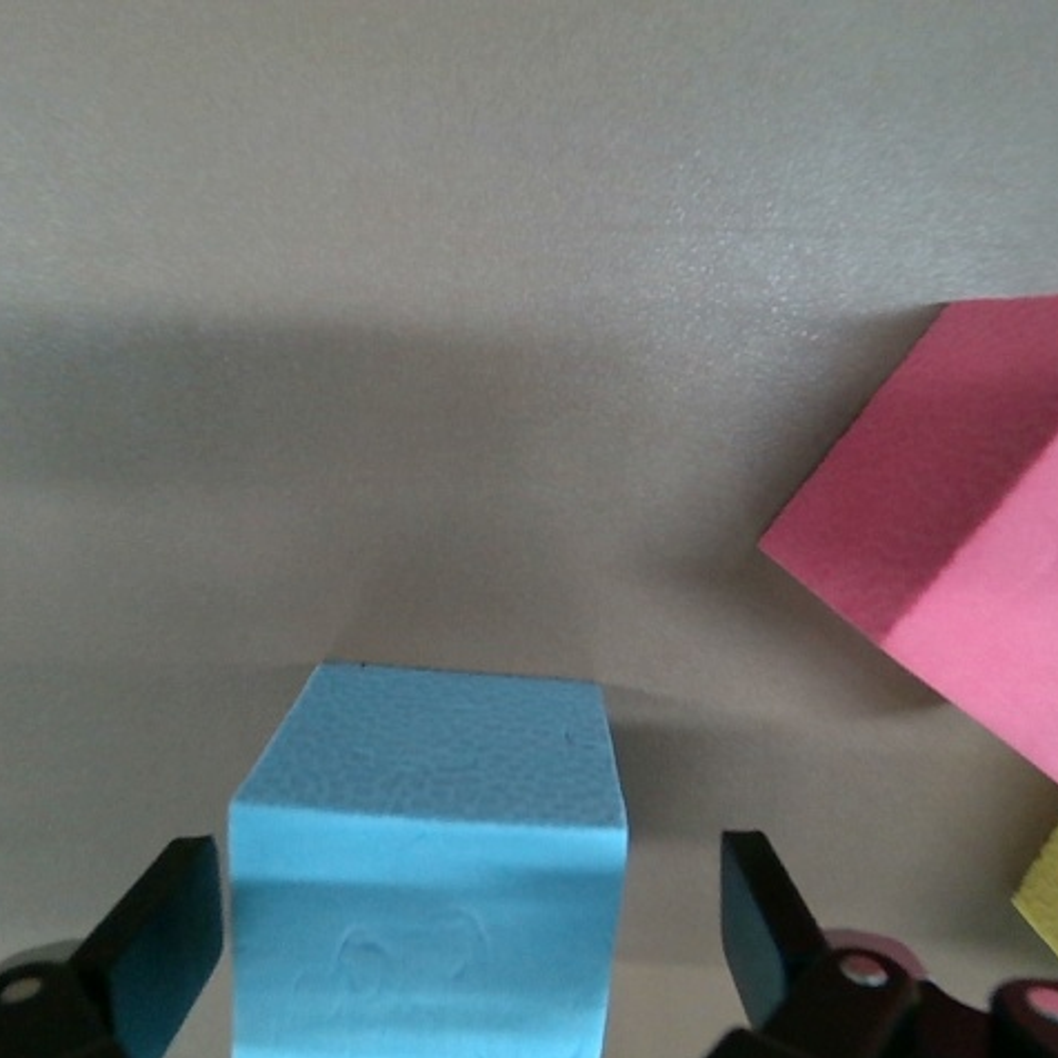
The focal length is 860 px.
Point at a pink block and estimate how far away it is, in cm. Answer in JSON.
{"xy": [1019, 516], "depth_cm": 11.6}
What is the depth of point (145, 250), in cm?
16.2
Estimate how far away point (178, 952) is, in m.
0.133
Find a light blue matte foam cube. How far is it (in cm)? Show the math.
Location: (430, 816)
Edge pixels: (230, 865), (623, 865)
Size in the image = 623 - 230 = 393 px
Physical size: about 5.9 cm
Depth = focal length * physical size / size in the image = 860 * 5.9 / 393 = 12.9 cm
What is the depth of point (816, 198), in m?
0.160
